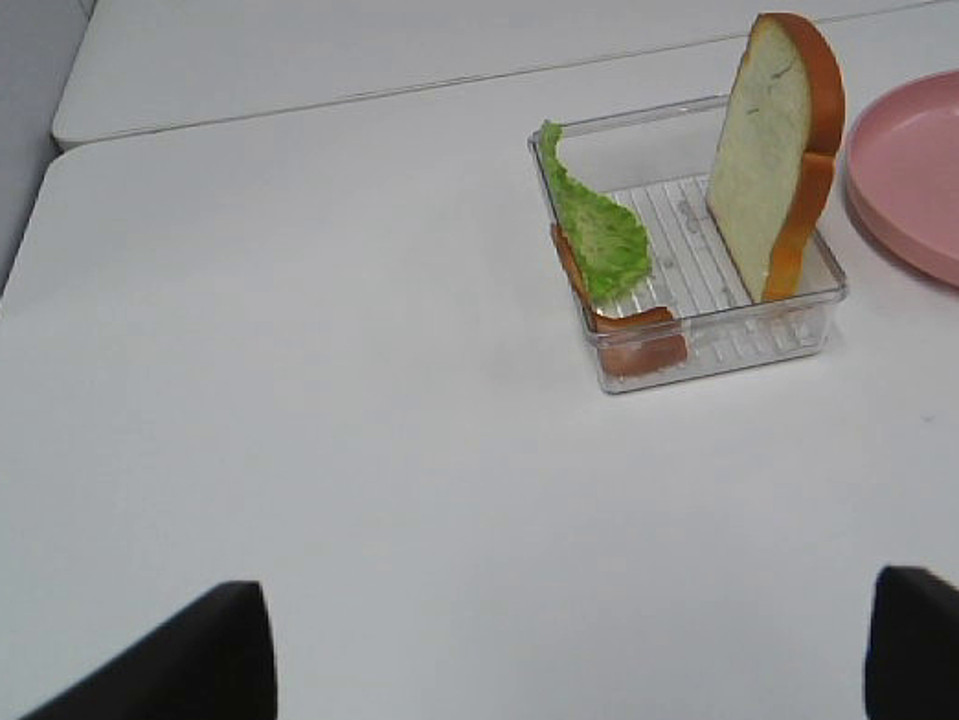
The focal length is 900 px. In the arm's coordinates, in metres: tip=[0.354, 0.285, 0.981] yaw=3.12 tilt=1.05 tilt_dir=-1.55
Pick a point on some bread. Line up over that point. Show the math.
Bread: at (770, 182)
Spot straight below the gripper: below the picture
Offset right in the picture ≈ 0.097 m
Offset up in the picture ≈ 0.335 m
Picture right, in the arm's axes = (cos(yaw), sin(yaw)) = (cos(3.12), sin(3.12)) = (-1.000, 0.022)
Picture up, in the arm's axes = (-sin(yaw), cos(yaw)) = (-0.022, -1.000)
Move = offset right × picture right + offset up × picture up = 0.097 × (-1.000, 0.022) + 0.335 × (-0.022, -1.000) = (-0.104, -0.333) m
New position = tip + move = (0.354, 0.285) + (-0.104, -0.333) = (0.250, -0.048) m
Length of the move = √((-0.104)² + (-0.333)²) = 0.349 m
Lined up already (within 0.02 m)? 0.349 ≥ 0.02, so no
